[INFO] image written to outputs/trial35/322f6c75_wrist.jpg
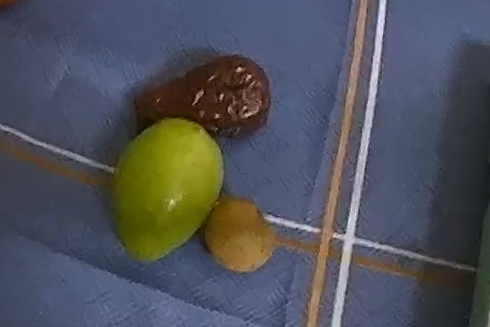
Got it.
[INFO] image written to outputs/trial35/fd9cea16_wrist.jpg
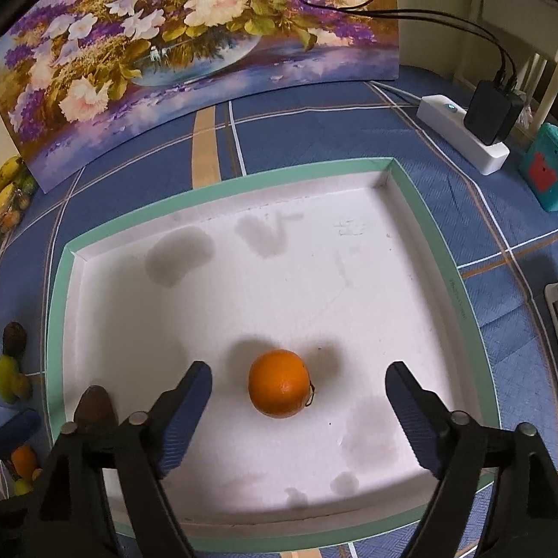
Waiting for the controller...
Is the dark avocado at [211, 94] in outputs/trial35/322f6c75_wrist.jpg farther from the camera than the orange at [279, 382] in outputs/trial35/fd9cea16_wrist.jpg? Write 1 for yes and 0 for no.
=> 1
